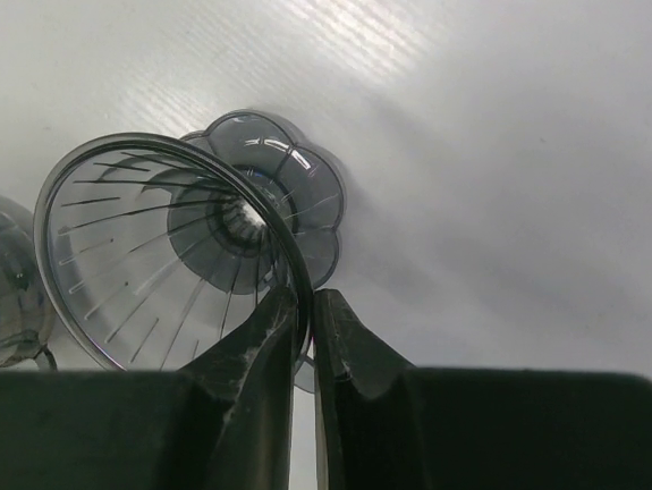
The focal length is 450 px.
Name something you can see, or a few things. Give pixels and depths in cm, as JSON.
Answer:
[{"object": "grey dripper", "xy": [124, 263], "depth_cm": 17.8}]

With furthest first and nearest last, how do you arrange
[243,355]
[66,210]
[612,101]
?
[612,101] > [66,210] > [243,355]

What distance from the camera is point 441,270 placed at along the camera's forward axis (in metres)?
0.216

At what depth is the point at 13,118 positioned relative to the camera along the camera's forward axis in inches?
9.27

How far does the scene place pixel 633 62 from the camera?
0.569ft

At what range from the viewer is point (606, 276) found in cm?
20.2

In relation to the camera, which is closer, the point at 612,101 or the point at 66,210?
the point at 66,210

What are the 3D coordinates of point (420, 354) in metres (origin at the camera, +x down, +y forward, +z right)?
(0.057, 0.234, 0.049)

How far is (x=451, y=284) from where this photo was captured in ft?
0.713

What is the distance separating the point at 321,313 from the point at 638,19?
0.549 feet

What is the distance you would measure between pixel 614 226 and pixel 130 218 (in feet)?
0.669

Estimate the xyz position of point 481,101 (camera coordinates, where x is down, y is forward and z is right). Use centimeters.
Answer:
(-6.1, 18.8, 6.6)

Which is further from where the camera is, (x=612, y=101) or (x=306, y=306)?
(x=612, y=101)

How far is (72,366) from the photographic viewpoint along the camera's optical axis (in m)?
0.287

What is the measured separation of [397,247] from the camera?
217 millimetres

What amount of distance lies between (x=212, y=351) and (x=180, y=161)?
8.5cm

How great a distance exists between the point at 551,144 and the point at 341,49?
3.86 inches

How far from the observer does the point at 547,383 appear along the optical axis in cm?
3.3
